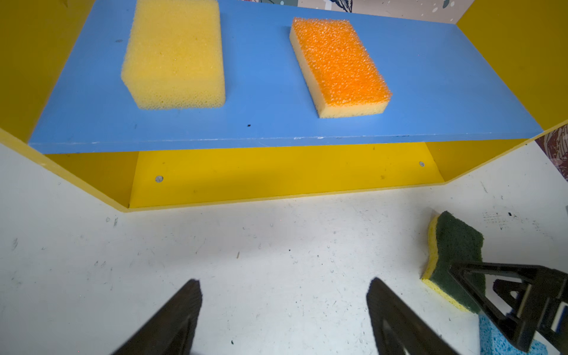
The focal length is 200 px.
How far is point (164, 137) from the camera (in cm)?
15.3
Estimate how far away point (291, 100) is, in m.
0.19
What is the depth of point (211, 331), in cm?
22.0
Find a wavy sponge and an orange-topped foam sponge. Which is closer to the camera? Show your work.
Wavy sponge: pixel (172, 75), depth: about 14.6 cm
Orange-topped foam sponge: pixel (348, 88), depth: about 17.9 cm
Comparison: 14.6 < 17.9
Closer: wavy sponge
